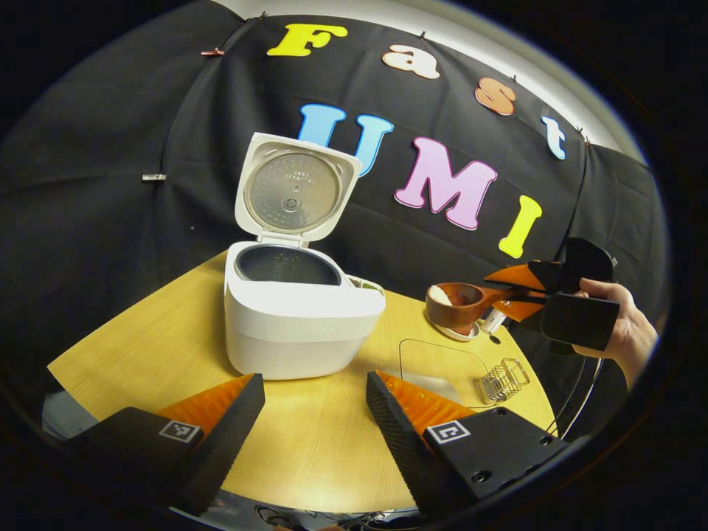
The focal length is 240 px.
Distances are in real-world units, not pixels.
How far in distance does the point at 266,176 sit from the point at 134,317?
42.5 cm

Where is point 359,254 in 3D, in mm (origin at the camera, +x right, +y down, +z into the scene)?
(21, -47, 848)

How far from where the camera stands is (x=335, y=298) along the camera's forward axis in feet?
1.02

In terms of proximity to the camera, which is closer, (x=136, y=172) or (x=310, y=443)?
(x=310, y=443)

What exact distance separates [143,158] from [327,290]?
2.711 feet

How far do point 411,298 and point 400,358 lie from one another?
1.217 ft

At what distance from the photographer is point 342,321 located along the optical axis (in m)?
0.30

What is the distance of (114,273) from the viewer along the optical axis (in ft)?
1.67

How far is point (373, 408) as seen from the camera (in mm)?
125

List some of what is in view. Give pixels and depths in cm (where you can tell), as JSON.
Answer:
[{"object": "wooden table", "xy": [157, 355], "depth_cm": 26.3}, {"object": "wooden spoon", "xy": [462, 302]}, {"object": "white rice cooker", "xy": [300, 317], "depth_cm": 26.6}, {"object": "wire chopstick holder", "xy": [503, 379]}, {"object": "clear mat", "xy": [436, 366]}]

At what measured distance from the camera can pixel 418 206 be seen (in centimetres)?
79.5

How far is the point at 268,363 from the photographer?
0.953 ft

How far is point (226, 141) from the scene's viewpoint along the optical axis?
25.53 inches

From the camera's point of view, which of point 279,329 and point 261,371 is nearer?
point 279,329

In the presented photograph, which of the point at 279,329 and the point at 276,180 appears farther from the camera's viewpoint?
the point at 276,180

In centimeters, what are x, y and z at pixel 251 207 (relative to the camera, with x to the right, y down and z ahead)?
(-20.5, -13.7, 43.7)

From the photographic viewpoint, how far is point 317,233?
542mm

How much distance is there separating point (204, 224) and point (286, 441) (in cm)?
84.4
